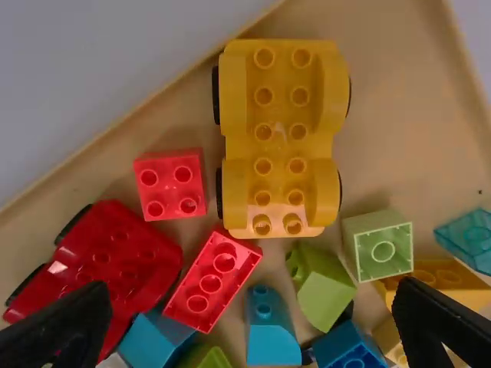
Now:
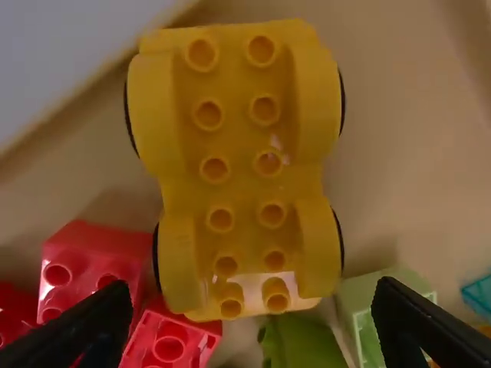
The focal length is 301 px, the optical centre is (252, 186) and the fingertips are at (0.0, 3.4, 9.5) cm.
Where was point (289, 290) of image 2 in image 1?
[302, 220]
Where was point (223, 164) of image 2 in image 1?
[269, 129]
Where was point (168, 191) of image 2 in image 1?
[231, 144]
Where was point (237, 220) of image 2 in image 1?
[273, 168]
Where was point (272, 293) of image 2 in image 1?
[292, 220]
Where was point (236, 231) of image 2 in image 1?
[272, 176]
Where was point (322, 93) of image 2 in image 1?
[338, 89]
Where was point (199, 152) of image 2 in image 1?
[255, 120]
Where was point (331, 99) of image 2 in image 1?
[343, 93]
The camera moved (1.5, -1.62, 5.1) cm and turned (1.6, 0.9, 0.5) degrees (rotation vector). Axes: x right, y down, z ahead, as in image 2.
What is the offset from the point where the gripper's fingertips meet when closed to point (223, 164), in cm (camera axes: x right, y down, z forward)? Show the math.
Match in image 1: (269, 129)
Lens distortion: small
With the camera's turn undone = (269, 129) rotated by (-1.6, -0.9, -0.5) degrees = (264, 138)
Disparity in x = 264 − 223 = 41 px
Pixels from centre = 264 − 252 = 12 px
Depth = (focal length × move right − pixels from centre × move ahead) ÷ disparity = (301 × 1.5 − 12 × 5.1) ÷ 41 = (451.5 − 61.2) ÷ 41 = 390.3 ÷ 41 = 9.5 cm
Right of the camera = (x − centre x) × depth ÷ focal length = (223 − 252) × 9.5 ÷ 301 = -0.9 cm
Down from the camera = (y − centre y) × depth ÷ focal length = (164 − 186) × 9.5 ÷ 301 = -0.7 cm
From the fingertips = (right, down, depth) − fingertips = (-0.9, -0.7, 9.5) − (0.0, 3.4, 9.5) = (-0.9, -4.1, 0.0) cm
Between the fingers? no
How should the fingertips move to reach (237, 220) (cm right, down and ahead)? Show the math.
Match in image 1: (273, 168)
Lens distortion: small
With the camera's turn undone = (273, 168) rotated by (-1.6, -0.9, -0.5) degrees = (268, 176)
Disparity in y = 176 − 220 = -44 px
Pixels from centre = 176 − 186 = -10 px
Depth = (focal length × move down − pixels from centre × move ahead) ÷ disparity = (301 × (-1.62) − (-10) × 5.1) ÷ (-44) = (-487.62 − (-51)) ÷ (-44) = -436.62 ÷ (-44) = 9.9 cm
Right of the camera = (x − centre x) × depth ÷ focal length = (237 − 252) × 9.9 ÷ 301 = -0.5 cm
Down from the camera = (y − centre y) × depth ÷ focal length = (220 − 186) × 9.9 ÷ 301 = 1.1 cm
From the fingertips = (right, down, depth) − fingertips = (-0.5, 1.1, 9.9) − (0.0, 3.4, 9.5) = (-0.5, -2.3, 0.4) cm
Between the fingers? no
